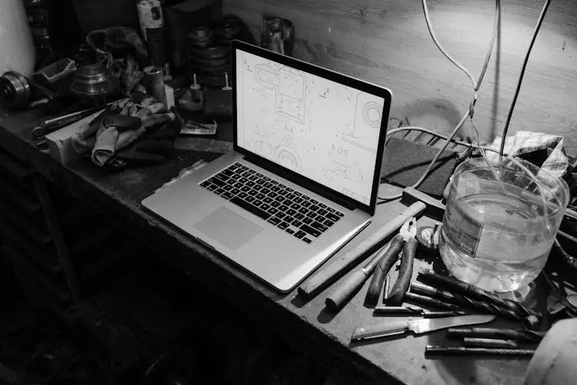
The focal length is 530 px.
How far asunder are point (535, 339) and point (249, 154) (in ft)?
2.41

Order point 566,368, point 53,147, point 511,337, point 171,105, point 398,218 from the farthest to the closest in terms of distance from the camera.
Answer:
1. point 171,105
2. point 53,147
3. point 398,218
4. point 511,337
5. point 566,368

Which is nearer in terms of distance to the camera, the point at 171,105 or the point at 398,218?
the point at 398,218

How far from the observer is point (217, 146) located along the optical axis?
1357mm

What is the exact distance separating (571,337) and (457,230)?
0.29m

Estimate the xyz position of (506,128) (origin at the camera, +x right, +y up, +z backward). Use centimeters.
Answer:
(50, 15, -121)

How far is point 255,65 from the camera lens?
1.16 metres

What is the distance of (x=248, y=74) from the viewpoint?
3.89 feet

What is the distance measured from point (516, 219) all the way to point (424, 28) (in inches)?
21.6

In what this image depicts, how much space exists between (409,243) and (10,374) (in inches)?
53.9

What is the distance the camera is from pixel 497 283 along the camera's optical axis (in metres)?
0.94

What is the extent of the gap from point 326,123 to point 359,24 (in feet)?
1.46

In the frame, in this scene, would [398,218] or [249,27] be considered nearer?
[398,218]

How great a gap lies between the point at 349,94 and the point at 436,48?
39 cm

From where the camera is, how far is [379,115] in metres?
1.00

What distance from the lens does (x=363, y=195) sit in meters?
1.10

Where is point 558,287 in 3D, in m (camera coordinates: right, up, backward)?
(0.49, -0.17, -0.94)

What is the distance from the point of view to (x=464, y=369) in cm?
82

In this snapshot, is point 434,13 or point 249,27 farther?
point 249,27

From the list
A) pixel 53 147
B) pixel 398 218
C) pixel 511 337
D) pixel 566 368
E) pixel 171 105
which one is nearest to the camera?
pixel 566 368

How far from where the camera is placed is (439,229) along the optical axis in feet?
3.44

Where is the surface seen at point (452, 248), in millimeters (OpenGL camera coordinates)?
(307, -105, -980)

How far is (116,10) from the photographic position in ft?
5.47
